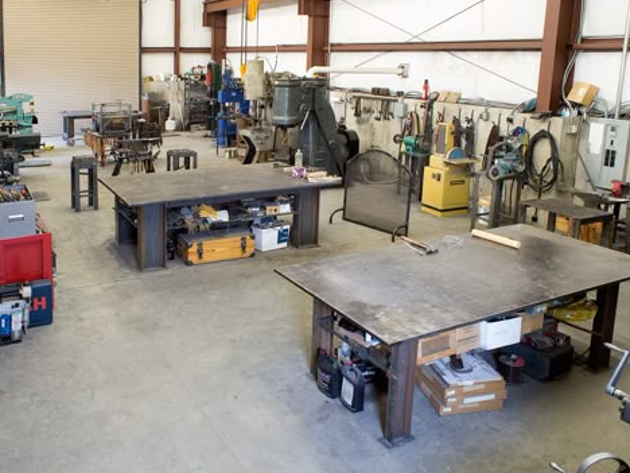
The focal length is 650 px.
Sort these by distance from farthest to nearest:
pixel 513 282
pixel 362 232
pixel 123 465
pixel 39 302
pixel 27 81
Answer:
pixel 27 81
pixel 362 232
pixel 39 302
pixel 513 282
pixel 123 465

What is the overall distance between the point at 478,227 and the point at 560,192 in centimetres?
98

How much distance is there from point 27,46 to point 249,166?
9046 mm

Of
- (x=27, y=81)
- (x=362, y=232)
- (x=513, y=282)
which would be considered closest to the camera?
(x=513, y=282)

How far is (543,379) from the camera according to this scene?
4.11 m

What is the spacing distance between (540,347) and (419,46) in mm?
6536

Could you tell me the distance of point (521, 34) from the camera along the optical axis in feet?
26.7

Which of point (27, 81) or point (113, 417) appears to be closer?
point (113, 417)

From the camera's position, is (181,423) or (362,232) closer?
(181,423)

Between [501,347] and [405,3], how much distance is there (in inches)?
288

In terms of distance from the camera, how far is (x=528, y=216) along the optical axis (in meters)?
8.07

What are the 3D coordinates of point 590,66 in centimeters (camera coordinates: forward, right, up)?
(742, 299, 186)

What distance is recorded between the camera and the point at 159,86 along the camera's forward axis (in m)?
15.3

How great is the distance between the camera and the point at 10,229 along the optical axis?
175 inches

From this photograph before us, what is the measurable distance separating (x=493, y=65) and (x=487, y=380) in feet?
19.3

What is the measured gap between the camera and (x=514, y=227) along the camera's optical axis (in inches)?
192

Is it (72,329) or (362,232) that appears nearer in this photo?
(72,329)

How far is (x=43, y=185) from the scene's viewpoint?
9220 millimetres

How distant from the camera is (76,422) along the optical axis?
3.38 meters

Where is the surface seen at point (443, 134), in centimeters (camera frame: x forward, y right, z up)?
(889, 170, 137)

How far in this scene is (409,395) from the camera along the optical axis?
334cm

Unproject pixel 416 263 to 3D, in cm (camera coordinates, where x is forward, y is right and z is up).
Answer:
(405, 61, -16)

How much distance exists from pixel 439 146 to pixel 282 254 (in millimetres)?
3481
